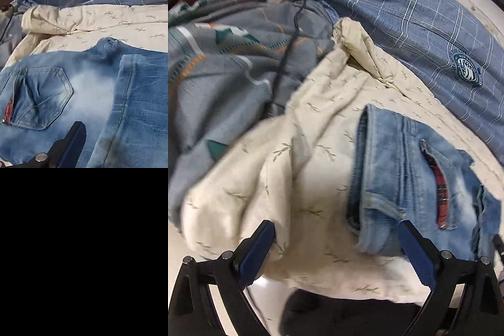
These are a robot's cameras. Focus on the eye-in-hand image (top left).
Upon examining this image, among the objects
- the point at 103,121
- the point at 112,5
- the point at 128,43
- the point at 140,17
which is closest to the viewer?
the point at 103,121

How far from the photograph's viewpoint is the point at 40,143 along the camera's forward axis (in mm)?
198

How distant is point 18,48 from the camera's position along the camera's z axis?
0.481 metres

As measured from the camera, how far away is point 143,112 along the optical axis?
152 millimetres

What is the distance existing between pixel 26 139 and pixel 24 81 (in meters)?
0.110

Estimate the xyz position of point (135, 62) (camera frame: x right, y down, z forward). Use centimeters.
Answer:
(5.8, -2.4, 18.3)

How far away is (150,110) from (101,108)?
0.207 ft

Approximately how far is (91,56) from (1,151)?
0.641 ft

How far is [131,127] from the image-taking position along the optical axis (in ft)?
0.492

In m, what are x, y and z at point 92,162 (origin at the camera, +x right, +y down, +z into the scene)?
(0.005, 0.070, 0.140)

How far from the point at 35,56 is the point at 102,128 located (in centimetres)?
20.4

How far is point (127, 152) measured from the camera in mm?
135

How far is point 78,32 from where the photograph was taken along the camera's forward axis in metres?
0.481

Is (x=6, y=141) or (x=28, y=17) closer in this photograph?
(x=6, y=141)

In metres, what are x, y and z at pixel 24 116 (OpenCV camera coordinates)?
(-0.087, 0.046, 0.229)

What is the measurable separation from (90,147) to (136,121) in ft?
0.186

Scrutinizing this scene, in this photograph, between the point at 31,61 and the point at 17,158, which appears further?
the point at 31,61

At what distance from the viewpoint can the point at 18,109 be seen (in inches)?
9.43

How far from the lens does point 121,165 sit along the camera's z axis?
0.130 metres

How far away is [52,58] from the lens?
28.8cm

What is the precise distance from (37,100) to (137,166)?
0.175 m

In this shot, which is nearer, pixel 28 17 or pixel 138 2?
pixel 138 2

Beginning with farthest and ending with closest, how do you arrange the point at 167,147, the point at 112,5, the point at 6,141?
the point at 112,5 → the point at 6,141 → the point at 167,147
